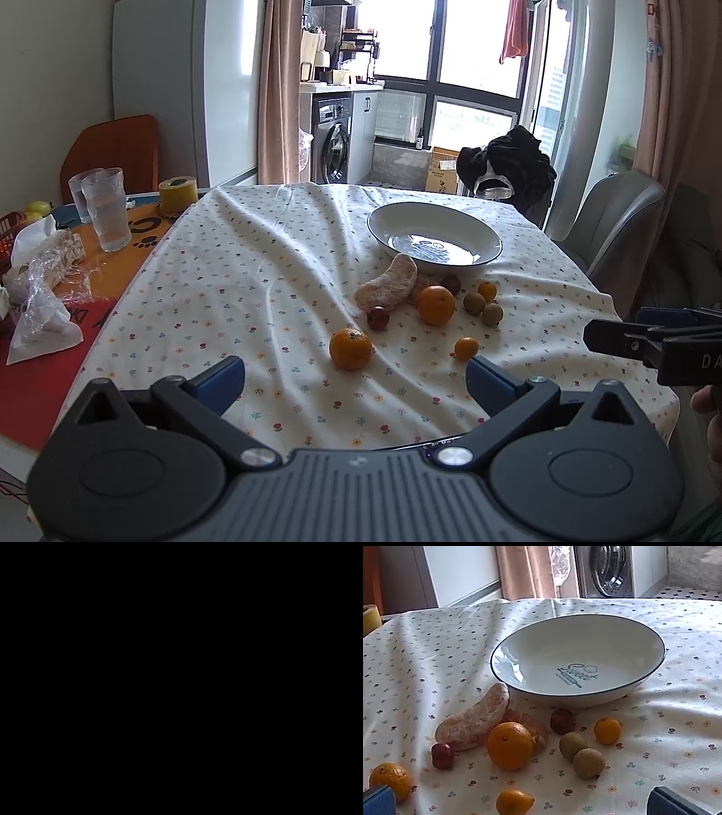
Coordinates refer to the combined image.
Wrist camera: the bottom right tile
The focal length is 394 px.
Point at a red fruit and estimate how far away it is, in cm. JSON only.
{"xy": [442, 756], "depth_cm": 37.2}
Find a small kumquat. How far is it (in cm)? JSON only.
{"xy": [514, 803], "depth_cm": 30.6}
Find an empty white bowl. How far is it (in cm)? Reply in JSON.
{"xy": [578, 662], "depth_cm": 50.6}
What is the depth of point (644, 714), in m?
0.395
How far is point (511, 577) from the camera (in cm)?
149.0
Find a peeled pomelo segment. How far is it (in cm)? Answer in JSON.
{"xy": [475, 717], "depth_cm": 39.7}
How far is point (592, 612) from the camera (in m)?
0.664
